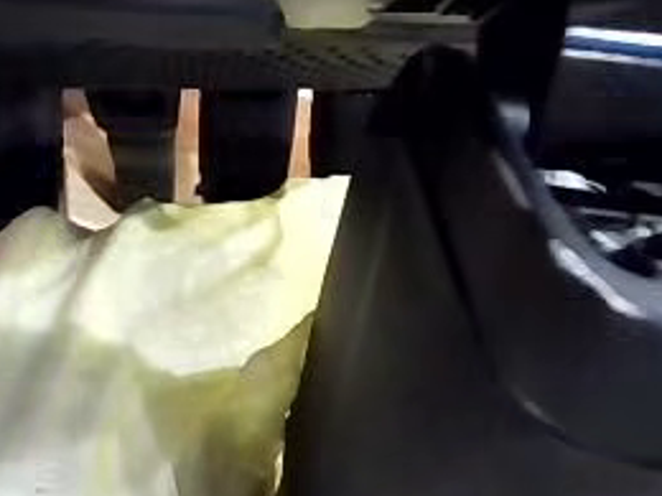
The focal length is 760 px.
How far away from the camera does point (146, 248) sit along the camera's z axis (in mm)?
101

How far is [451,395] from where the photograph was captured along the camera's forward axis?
5.8cm

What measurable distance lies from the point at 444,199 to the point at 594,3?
1.8 cm

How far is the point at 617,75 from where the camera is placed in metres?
0.059

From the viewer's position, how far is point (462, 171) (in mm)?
56

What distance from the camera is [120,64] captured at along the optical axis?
80 mm

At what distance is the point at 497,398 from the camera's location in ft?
0.180

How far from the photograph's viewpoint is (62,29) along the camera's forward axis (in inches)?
2.50

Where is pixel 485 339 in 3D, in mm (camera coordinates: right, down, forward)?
(10, 6, 55)

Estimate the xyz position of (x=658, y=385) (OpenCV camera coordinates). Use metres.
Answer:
(0.019, 0.008, 0.051)

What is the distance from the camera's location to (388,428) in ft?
0.209

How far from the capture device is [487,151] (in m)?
0.054

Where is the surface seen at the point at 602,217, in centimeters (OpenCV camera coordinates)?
(1.9, -0.2, 5.8)
